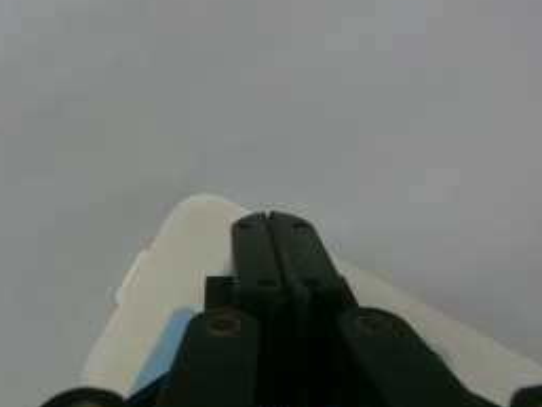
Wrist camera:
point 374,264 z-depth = 6 in
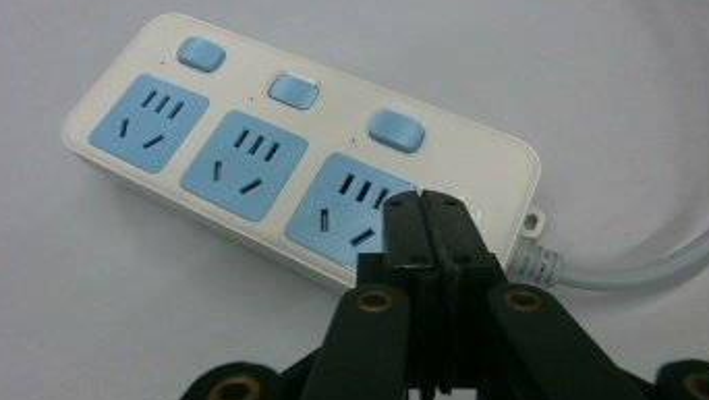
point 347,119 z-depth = 6 in
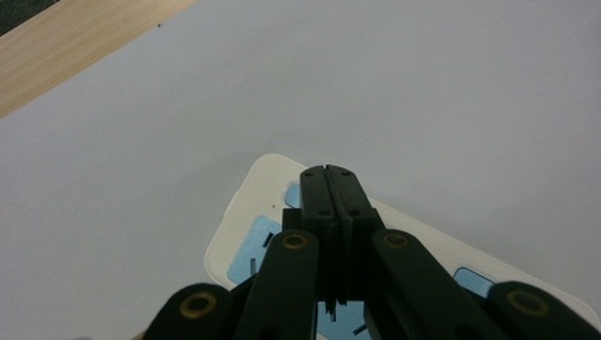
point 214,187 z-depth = 7 in
